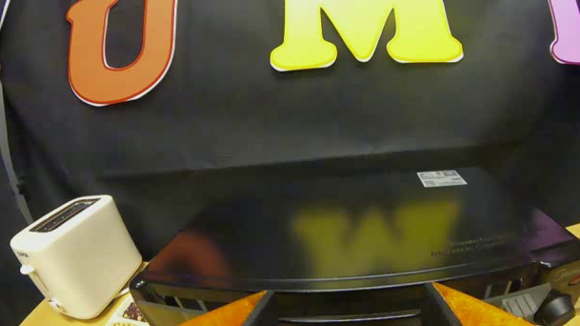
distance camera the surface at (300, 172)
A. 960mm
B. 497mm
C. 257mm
B. 497mm

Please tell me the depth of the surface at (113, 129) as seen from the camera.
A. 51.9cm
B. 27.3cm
A. 51.9cm

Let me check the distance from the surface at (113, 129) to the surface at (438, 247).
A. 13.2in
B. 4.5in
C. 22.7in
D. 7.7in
C. 22.7in

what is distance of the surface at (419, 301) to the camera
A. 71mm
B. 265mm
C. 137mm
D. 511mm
C. 137mm

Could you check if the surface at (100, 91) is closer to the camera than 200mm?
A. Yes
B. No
B. No

